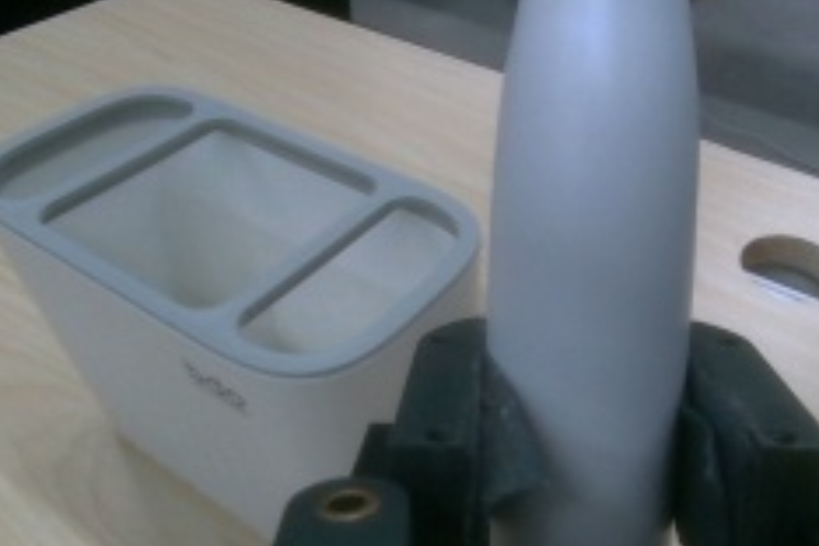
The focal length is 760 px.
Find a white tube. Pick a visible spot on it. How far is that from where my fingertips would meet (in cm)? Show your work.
Where the fingertips would meet: pixel (566, 372), depth ≈ 11.2 cm
White tube: pixel (596, 127), depth ≈ 8.1 cm
Ahead = object depth − fingertip depth = 8.1 − 11.2 = -3.1 cm
Right of the fingertips ≈ 0.1 cm
Down from the fingertips ≈ -2.8 cm
Total distance = √(ahead² + right² + down²) = √((-3.1)² + 0.1² + (-2.8)²) = 4.2 cm
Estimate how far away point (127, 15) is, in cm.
54.7
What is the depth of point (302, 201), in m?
0.24
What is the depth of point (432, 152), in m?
0.43
